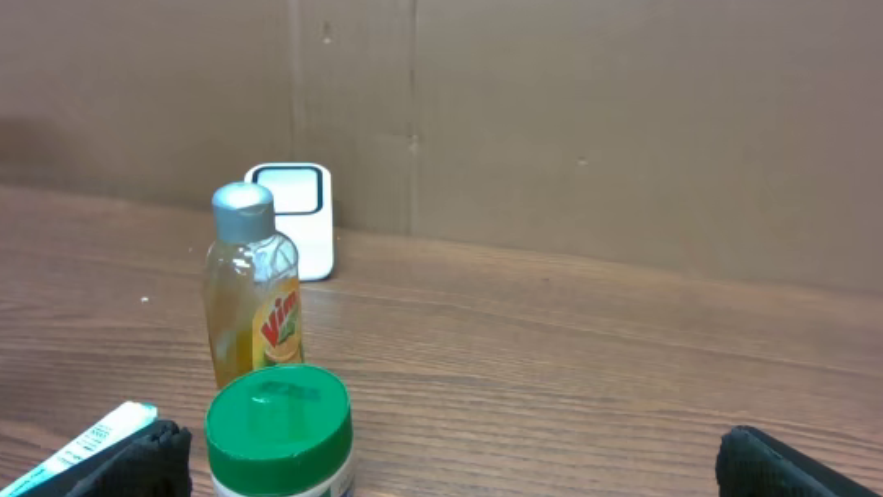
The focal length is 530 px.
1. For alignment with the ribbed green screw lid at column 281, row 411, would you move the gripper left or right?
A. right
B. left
B
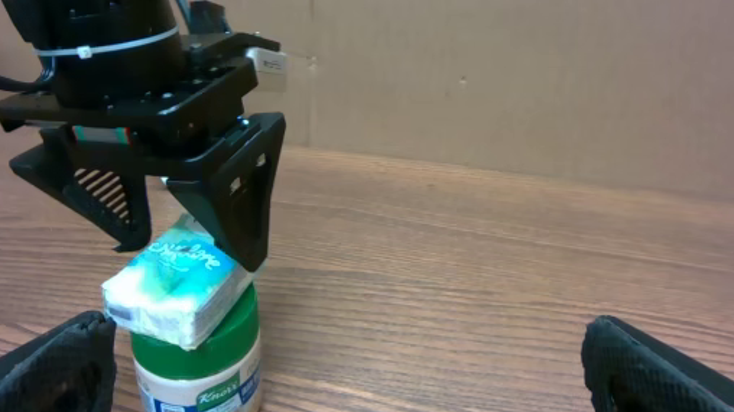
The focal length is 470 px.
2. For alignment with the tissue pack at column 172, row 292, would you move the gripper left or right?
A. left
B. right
A
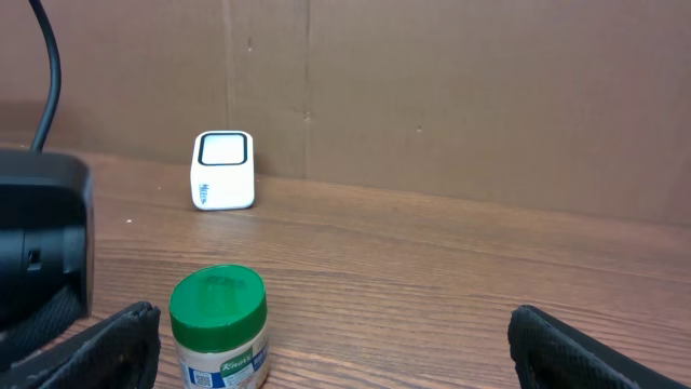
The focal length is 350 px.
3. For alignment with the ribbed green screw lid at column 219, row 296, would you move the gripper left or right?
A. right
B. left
B
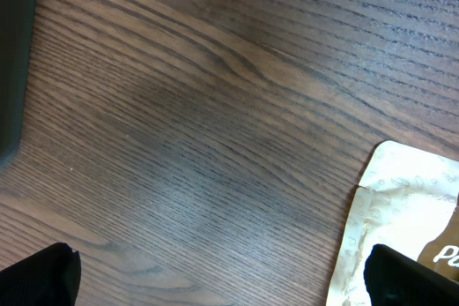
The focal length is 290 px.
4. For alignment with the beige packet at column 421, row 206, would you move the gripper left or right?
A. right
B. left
A
